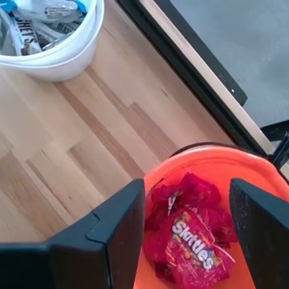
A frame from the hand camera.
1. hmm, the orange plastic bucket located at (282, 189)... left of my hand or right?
right
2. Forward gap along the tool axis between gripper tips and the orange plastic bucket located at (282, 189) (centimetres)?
11.3
